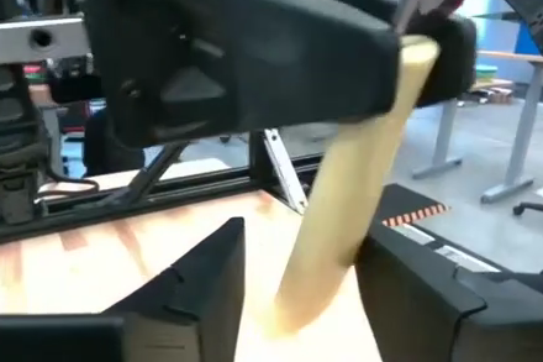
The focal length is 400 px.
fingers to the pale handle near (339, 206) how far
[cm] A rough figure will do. 3cm
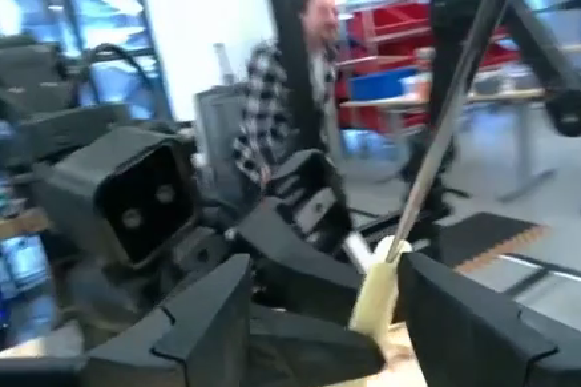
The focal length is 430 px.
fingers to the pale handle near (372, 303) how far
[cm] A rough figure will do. 3cm
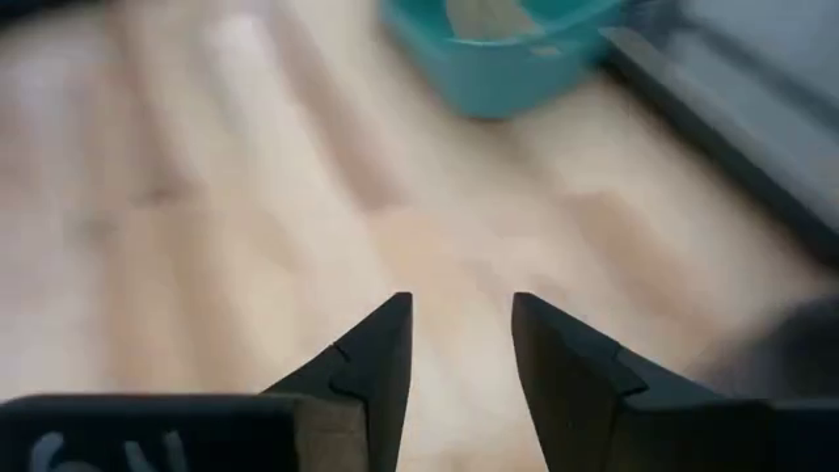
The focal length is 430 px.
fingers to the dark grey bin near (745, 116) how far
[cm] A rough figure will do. 33cm
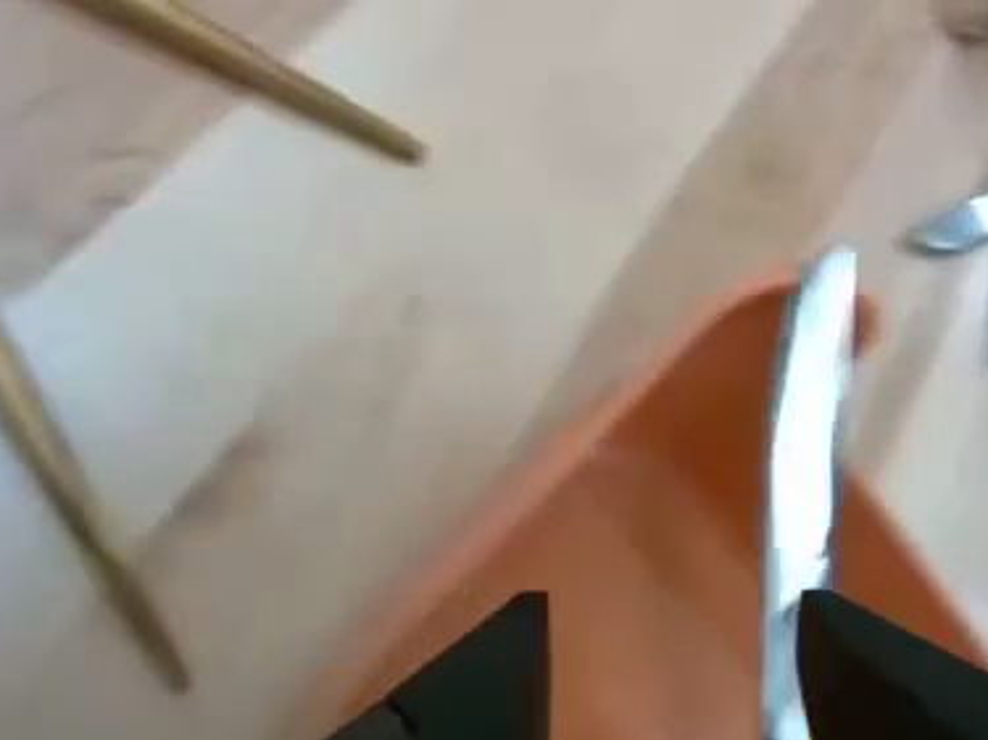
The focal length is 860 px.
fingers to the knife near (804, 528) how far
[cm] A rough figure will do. 2cm
